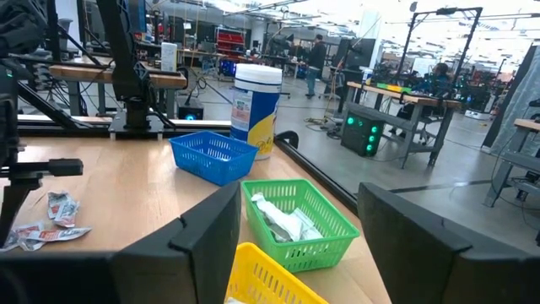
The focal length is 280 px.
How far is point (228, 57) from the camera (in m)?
3.93
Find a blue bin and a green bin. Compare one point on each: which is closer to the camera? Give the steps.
Blue bin: at (211, 163), depth ≈ 51.7 cm
Green bin: at (302, 256), depth ≈ 33.6 cm
Depths: 33.6 < 51.7
Closer: green bin
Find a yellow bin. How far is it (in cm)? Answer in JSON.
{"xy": [263, 283], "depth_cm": 26.9}
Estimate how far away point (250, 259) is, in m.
0.28
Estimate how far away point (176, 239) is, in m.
0.06
